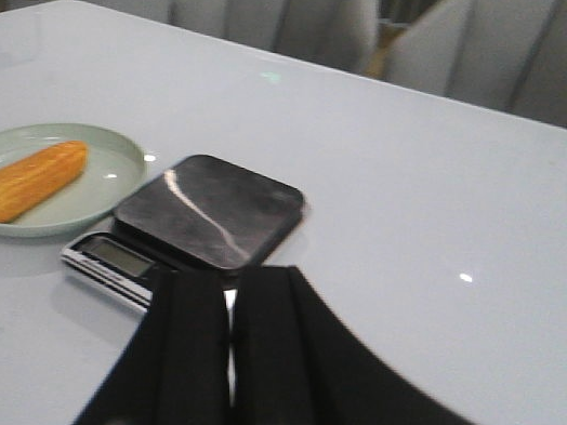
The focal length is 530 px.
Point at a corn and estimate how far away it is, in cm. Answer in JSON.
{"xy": [17, 186], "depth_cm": 48.3}
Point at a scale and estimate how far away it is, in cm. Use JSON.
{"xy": [210, 213], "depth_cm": 46.9}
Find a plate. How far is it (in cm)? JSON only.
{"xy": [116, 164], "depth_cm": 58.4}
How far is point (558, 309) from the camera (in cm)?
45.6
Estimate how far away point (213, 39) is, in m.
1.03
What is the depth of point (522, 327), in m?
0.44
